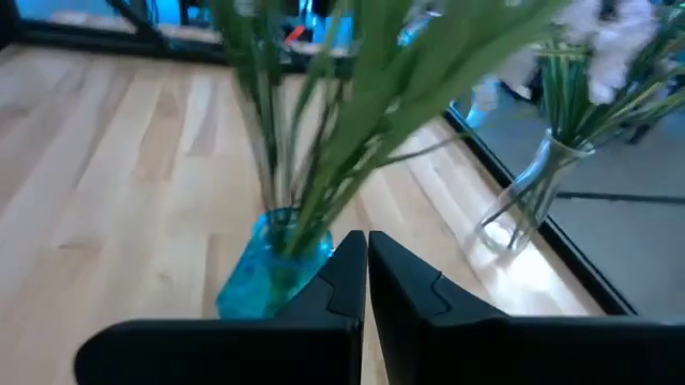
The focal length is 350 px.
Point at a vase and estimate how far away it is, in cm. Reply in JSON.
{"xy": [515, 217], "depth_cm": 42.2}
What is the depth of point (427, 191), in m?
0.469
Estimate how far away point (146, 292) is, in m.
0.282
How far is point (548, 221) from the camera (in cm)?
44.1
